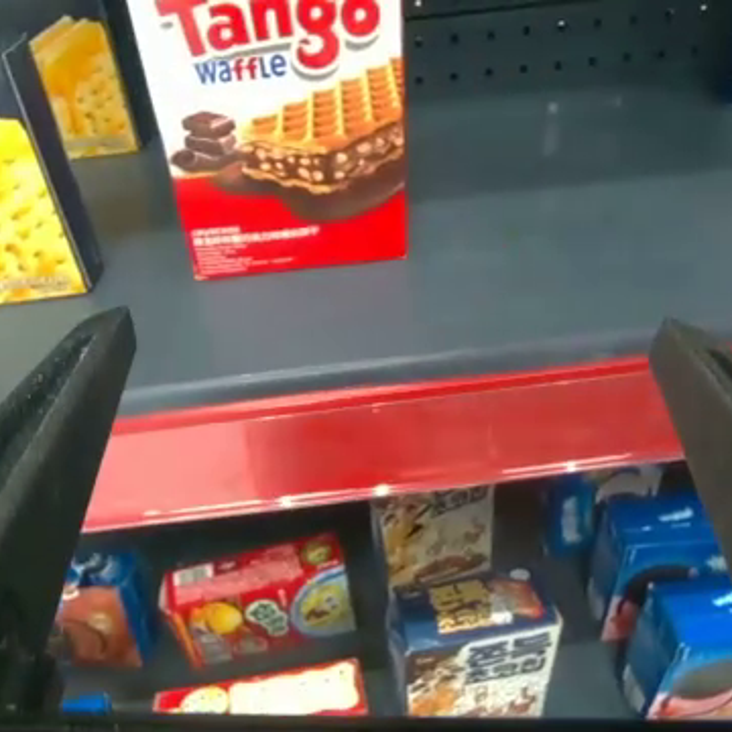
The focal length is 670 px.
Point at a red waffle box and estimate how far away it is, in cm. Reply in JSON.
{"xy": [273, 72], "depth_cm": 24.5}
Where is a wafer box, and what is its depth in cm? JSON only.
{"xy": [70, 47], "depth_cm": 39.1}
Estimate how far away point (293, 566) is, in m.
0.57
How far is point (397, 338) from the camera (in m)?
0.26
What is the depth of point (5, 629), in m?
0.08
